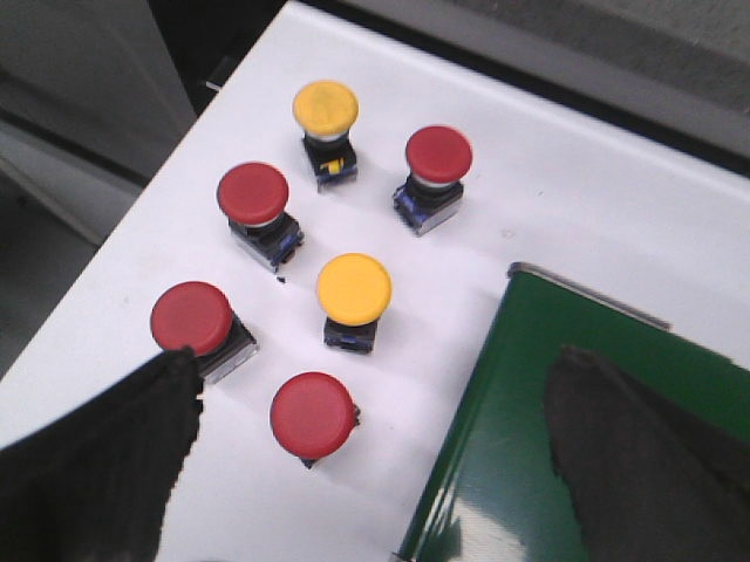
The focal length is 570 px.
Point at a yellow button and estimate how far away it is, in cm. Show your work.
Position in the image: (353, 281)
Edge pixels: (318, 289), (390, 289)
Apparent span = 390 - 318 = 72 px
Real span ≈ 3.6 cm
Depth = focal length * real span / apparent span = 570 * 3.6 / 72 = 28.5 cm
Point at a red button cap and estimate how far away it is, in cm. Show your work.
Position in the image: (313, 418)
Edge pixels: (282, 445), (342, 385)
Apparent span = sqrt((342 - 282)^2 + (445 - 385)^2) = 85 px
Real span ≈ 3.7 cm
Depth = focal length * real span / apparent span = 570 * 3.7 / 85 = 24.8 cm
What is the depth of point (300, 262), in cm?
37.2
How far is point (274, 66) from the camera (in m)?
0.432
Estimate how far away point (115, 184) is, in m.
1.219
